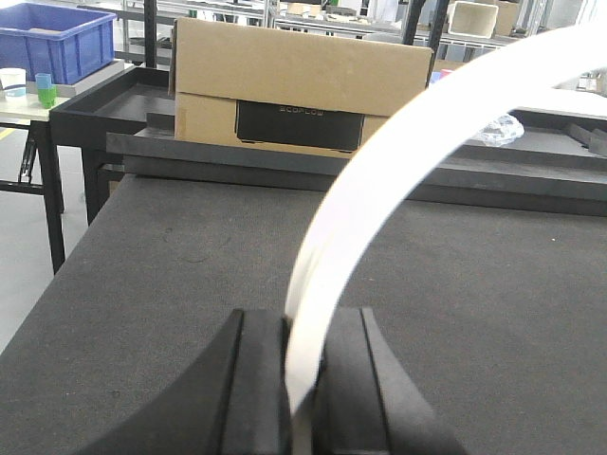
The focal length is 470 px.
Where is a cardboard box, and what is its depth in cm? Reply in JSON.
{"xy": [293, 89], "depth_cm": 88.3}
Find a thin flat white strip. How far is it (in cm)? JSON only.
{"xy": [380, 180], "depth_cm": 8.5}
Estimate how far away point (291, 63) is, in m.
0.866
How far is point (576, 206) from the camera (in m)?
0.969
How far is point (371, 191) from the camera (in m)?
0.085
